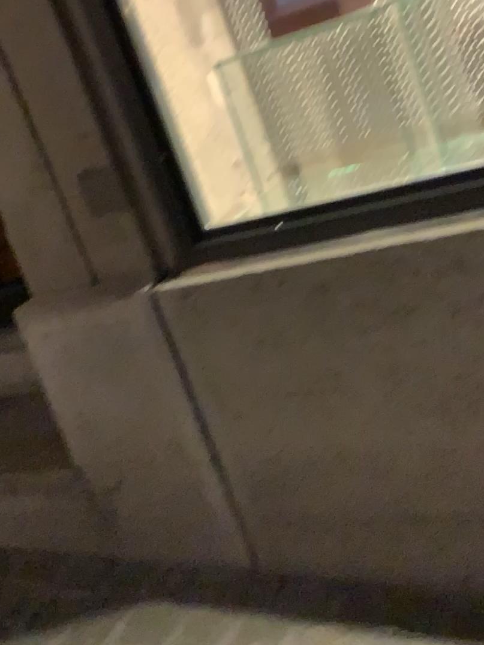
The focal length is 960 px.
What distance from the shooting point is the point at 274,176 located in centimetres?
214

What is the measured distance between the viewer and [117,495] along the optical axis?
195 centimetres

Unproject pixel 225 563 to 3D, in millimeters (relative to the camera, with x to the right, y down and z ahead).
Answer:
(-31, 448, 1849)

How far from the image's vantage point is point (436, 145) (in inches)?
59.6

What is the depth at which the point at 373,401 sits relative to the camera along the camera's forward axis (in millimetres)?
1591

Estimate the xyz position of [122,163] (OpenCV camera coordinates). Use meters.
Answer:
(-0.21, -0.28, 1.64)

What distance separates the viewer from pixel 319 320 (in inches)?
61.7

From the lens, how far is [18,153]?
169cm

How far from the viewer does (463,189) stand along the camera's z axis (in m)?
1.40

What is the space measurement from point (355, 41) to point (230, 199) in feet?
1.65

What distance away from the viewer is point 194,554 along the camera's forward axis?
1885 millimetres

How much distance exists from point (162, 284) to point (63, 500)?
1.99 ft

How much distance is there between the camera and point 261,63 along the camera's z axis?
81.9 inches

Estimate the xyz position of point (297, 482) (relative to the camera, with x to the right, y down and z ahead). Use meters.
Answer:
(0.10, 0.28, 1.73)
